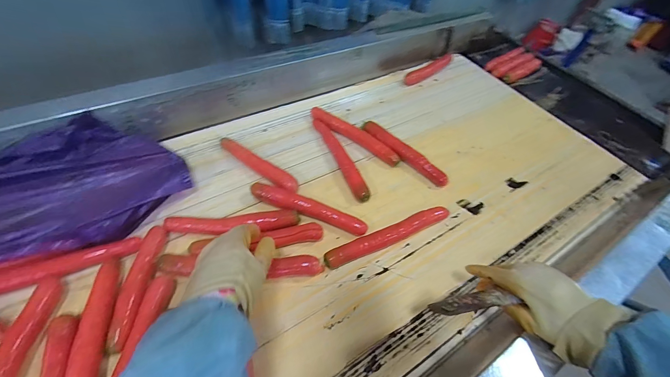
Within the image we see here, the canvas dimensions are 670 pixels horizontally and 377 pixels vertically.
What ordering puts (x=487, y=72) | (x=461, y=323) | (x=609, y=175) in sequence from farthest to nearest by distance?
(x=487, y=72), (x=609, y=175), (x=461, y=323)

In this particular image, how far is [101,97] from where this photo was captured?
2.026ft

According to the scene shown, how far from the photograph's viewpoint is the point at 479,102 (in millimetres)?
849

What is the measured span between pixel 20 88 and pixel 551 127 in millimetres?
2326

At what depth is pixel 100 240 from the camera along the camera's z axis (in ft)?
1.622

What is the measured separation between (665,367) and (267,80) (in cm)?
79.3

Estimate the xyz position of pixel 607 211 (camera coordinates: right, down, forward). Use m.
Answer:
(0.606, 0.052, 0.668)

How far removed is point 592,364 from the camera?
1.114ft

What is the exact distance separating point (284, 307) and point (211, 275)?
7.46 inches

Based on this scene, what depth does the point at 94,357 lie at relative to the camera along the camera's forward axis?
0.416 meters

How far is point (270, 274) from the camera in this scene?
521 millimetres

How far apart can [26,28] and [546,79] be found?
239.3 centimetres

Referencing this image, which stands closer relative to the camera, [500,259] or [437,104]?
[500,259]

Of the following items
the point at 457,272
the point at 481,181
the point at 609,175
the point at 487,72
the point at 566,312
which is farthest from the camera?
the point at 487,72

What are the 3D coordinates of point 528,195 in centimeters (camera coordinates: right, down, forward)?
(44.1, 1.5, 68.7)

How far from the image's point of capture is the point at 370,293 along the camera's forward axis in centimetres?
51.8

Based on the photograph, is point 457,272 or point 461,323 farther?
point 457,272

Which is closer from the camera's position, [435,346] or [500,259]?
[435,346]

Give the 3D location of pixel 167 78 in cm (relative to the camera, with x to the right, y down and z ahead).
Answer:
(-37.0, -24.2, 66.9)

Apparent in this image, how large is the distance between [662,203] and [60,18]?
2.490 meters

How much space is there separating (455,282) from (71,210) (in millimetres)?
670

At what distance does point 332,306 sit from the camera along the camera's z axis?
0.502 m

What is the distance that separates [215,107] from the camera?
705 mm
